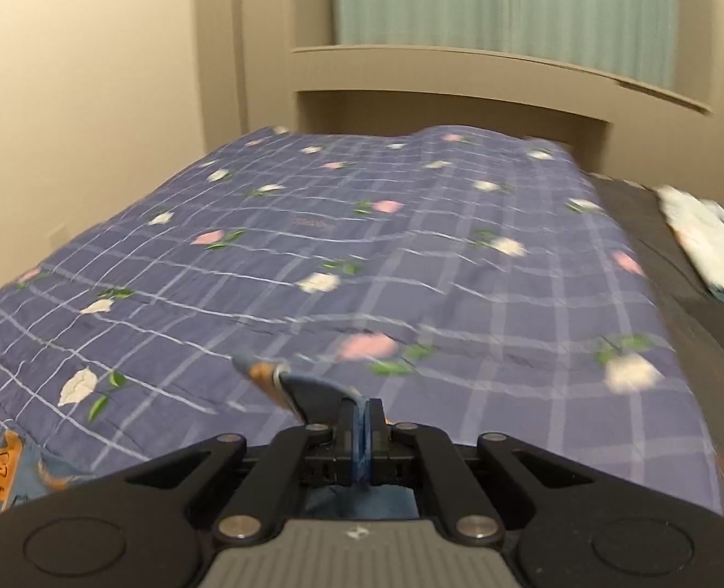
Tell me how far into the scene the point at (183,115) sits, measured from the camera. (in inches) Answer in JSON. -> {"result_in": 65.7}
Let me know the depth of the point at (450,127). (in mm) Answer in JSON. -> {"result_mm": 1068}
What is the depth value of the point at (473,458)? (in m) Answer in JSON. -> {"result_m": 0.086}
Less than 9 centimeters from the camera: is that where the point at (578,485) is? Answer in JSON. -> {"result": true}
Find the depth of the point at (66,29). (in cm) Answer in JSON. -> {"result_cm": 92.4}
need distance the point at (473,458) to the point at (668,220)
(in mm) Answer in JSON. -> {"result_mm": 959}
